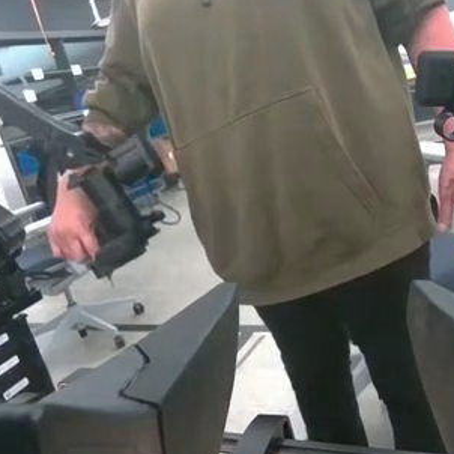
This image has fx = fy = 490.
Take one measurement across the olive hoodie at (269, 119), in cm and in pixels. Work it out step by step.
Actual size: about 43.1 cm
Edge pixels: (89, 119), (412, 119)
Apparent size = 412 - 89 = 323 px
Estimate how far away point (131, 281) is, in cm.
303.3
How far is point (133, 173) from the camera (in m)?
0.617
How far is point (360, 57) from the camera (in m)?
0.561
